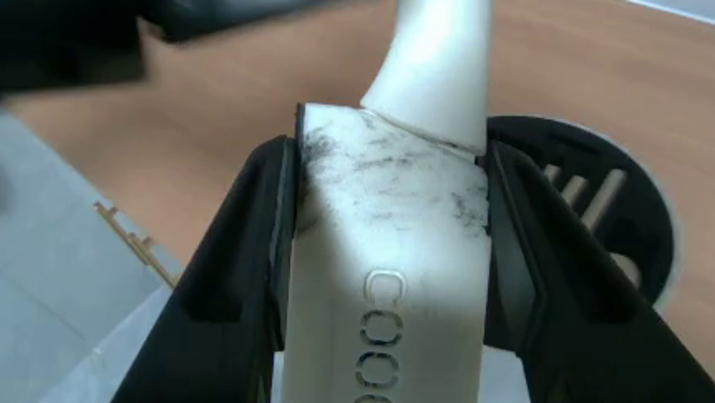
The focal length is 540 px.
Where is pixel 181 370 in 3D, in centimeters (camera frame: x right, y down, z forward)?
(-2.4, 2.3, 7.4)

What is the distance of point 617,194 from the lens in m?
0.277

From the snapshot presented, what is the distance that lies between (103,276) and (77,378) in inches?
11.32

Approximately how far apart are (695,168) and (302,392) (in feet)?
1.679

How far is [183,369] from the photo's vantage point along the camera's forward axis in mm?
74

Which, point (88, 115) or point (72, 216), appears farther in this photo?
point (72, 216)

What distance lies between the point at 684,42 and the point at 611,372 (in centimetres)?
67.0

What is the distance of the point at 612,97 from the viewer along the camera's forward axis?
578 millimetres

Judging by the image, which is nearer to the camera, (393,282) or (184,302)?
(184,302)

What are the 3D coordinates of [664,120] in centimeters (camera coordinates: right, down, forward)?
(30.8, -8.2, 54.9)

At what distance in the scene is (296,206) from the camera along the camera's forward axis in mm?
118

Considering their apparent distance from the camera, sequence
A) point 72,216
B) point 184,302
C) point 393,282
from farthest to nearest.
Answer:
point 72,216, point 393,282, point 184,302

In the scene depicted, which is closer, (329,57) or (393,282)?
(393,282)

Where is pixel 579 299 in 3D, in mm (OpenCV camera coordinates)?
(35, 15, 88)

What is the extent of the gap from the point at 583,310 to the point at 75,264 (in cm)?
129.6

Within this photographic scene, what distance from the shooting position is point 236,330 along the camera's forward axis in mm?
79

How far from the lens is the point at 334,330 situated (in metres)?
0.117

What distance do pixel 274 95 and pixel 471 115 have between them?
566 millimetres

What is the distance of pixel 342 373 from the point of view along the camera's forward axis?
118mm

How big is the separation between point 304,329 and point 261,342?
0.124 feet

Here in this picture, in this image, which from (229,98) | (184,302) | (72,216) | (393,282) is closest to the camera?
(184,302)

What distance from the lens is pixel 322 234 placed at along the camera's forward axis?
116mm

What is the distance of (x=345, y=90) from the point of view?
25.09 inches
